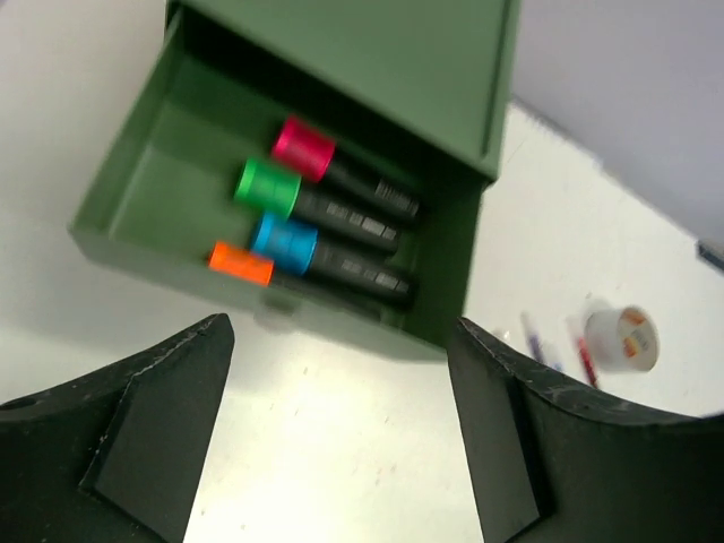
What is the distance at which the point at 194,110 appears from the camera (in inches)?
9.93

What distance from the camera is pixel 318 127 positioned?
290 mm

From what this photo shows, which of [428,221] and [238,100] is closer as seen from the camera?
[238,100]

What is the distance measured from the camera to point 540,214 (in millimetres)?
601

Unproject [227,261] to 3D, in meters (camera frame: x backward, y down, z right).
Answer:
(-0.232, -0.007, -0.066)

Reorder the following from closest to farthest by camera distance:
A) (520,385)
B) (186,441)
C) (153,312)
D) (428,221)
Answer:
(520,385) → (186,441) → (428,221) → (153,312)

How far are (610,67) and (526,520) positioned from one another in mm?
647

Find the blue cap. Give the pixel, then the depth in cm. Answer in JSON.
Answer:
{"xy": [283, 241], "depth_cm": 24.7}

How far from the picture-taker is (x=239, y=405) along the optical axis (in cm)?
37.0

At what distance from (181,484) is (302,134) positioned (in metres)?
0.21

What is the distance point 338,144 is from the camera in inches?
11.31

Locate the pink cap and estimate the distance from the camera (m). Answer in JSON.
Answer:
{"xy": [302, 148], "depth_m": 0.261}

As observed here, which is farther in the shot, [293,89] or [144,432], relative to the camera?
[293,89]

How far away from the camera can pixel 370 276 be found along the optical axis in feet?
0.88

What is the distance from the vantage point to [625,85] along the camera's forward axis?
1.905 ft

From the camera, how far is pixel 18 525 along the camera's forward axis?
2.39 inches

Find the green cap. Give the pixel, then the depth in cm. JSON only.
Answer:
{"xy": [267, 186], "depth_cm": 24.6}

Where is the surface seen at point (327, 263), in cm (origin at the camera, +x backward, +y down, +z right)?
(-25.7, -0.7, -1.5)

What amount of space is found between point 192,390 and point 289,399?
0.29 metres

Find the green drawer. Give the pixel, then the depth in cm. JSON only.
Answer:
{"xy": [147, 192], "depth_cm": 23.4}

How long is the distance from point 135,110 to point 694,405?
809 mm

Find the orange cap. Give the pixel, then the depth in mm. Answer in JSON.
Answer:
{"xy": [242, 263], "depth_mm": 235}
